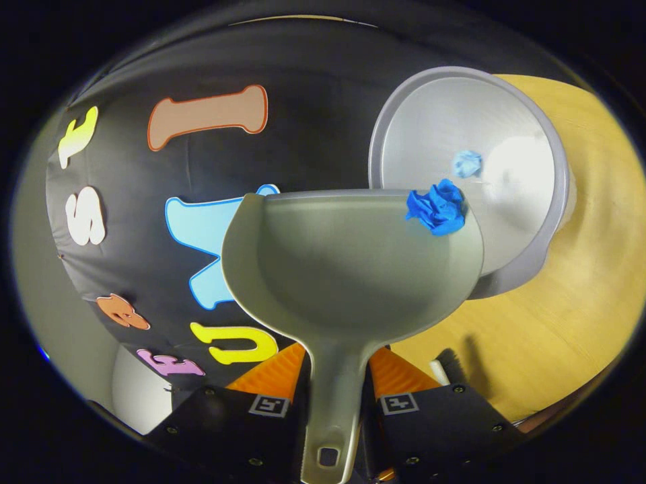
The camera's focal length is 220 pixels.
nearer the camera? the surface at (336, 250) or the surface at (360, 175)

the surface at (336, 250)

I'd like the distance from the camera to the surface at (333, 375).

3.7 inches

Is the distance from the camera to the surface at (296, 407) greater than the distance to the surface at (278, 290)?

no

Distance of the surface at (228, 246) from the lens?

6.5 inches

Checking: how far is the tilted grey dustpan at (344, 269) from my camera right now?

6.5 inches

